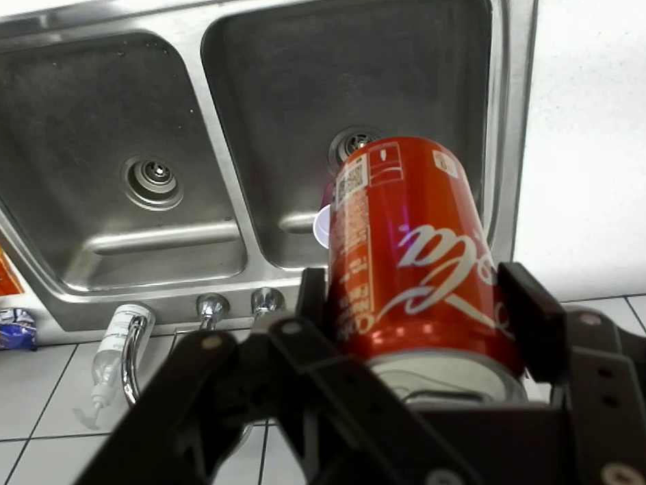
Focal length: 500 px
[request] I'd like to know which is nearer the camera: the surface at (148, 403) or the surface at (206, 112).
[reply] Should be the surface at (148, 403).
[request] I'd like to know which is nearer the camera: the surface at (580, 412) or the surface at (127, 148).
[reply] Should be the surface at (580, 412).
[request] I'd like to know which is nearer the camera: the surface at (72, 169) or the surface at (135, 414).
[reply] Should be the surface at (135, 414).
